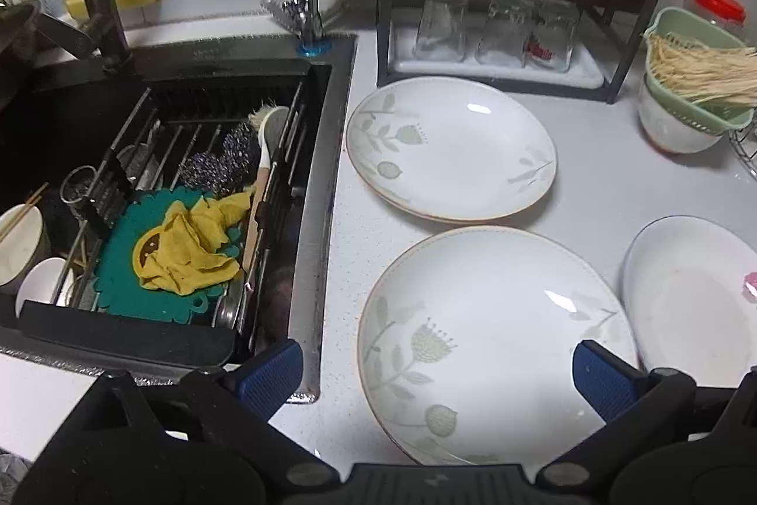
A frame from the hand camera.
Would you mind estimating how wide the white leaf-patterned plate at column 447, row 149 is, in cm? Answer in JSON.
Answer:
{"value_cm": 18.4}
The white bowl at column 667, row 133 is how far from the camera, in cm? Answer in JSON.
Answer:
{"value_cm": 42.1}
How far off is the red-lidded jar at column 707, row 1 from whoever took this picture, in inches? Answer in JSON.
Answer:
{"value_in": 18.1}
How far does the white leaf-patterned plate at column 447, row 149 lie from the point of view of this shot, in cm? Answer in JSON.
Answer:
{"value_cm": 40.7}
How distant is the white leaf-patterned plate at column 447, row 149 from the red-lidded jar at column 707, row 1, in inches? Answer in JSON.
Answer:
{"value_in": 17.6}
